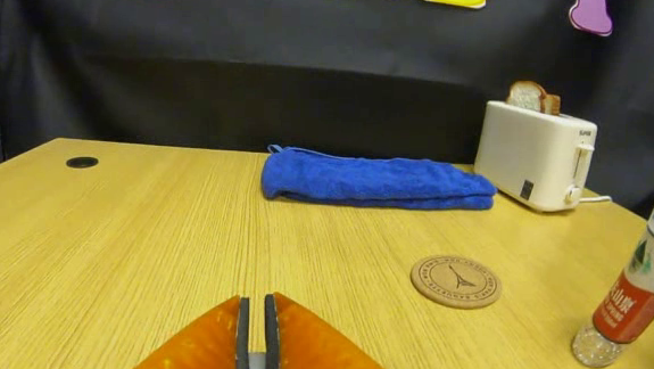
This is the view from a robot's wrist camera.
Operator: What distance is there between pixel [411, 30] and the white toaster seen at [537, 156]?
A) 152mm
B) 323mm
C) 71mm
Robot: B)
Operator: Looking at this photo, what's the depth of pixel [338, 140]?
A) 644mm
B) 1210mm
Robot: A)
Operator: whats closer to the camera pixel [83, 286] or the folded blue towel seen at [378, 179]
A) the folded blue towel seen at [378, 179]
B) pixel [83, 286]
Robot: B)
